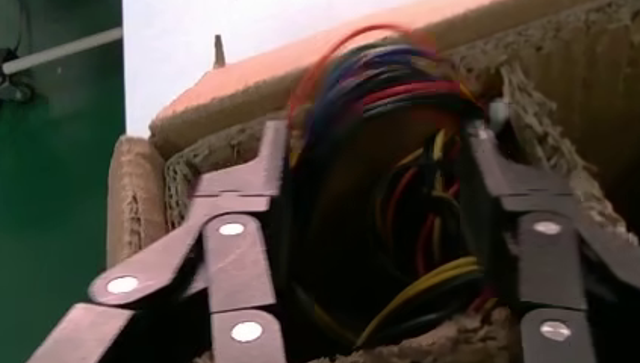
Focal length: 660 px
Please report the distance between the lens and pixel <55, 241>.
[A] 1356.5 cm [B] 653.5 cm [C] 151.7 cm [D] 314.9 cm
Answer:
[C] 151.7 cm
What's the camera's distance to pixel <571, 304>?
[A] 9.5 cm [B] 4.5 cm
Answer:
[A] 9.5 cm
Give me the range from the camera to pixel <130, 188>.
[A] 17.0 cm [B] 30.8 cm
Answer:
[A] 17.0 cm
